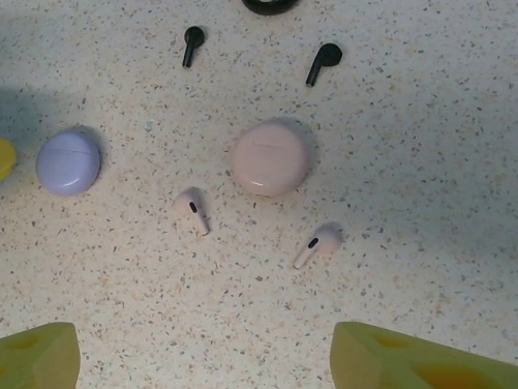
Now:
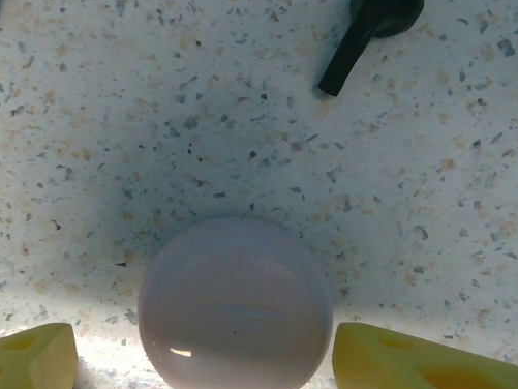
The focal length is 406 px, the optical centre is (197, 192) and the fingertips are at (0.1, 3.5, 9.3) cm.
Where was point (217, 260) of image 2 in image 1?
[262, 131]
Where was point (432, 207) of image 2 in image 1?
[355, 128]
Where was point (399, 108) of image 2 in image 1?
[338, 91]
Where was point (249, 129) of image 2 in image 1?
[280, 100]
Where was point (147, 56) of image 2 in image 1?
[242, 77]
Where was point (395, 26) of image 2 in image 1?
[331, 61]
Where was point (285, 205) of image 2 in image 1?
[292, 121]
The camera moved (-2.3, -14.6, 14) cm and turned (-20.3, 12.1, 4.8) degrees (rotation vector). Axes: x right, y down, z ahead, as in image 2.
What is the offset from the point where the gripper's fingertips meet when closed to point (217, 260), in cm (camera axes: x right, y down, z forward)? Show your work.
Same point in image 1: (262, 131)
Lens distortion: small
Without the rotation = (262, 131) rotated by (20.3, -12.1, -4.8) degrees = (165, -33)
Disparity in y = -33 − 260 = -293 px
Pixels from centre = -33 − 192 = -225 px
Depth = (focal length × move down − pixels from centre × move ahead) ÷ disparity = (406 × (-14.6) − (-225) × 14) ÷ (-293) = (-5927.6 − (-3150)) ÷ (-293) = -2777.6 ÷ (-293) = 9.5 cm
Right of the camera = (x − centre x) × depth ÷ focal length = (217 − 197) × 9.5 ÷ 406 = 0.5 cm
Down from the camera = (y − centre y) × depth ÷ focal length = (260 − 192) × 9.5 ÷ 406 = 1.6 cm
From the fingertips = (right, down, depth) − fingertips = (0.5, 1.6, 9.5) − (0.1, 3.5, 9.3) = (0.4, -1.9, 0.2) cm
Between the fingers? maybe
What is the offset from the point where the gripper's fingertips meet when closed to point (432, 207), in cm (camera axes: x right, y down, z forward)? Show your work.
Same point in image 1: (355, 128)
Lens distortion: small
Without the rotation = (355, 128) rotated by (20.3, -12.1, -4.8) degrees = (263, -38)
Disparity in y = -38 − 207 = -245 px
Pixels from centre = -38 − 192 = -230 px
Depth = (focal length × move down − pixels from centre × move ahead) ÷ disparity = (406 × (-14.6) − (-230) × 14) ÷ (-245) = (-5927.6 − (-3220)) ÷ (-245) = -2707.6 ÷ (-245) = 11.1 cm
Right of the camera = (x − centre x) × depth ÷ focal length = (432 − 197) × 11.1 ÷ 406 = 6.4 cm
Down from the camera = (y − centre y) × depth ÷ focal length = (207 − 192) × 11.1 ÷ 406 = 0.4 cm
From the fingertips = (right, down, depth) − fingertips = (6.4, 0.4, 11.1) − (0.1, 3.5, 9.3) = (6.3, -3.1, 1.8) cm
Between the fingers? no
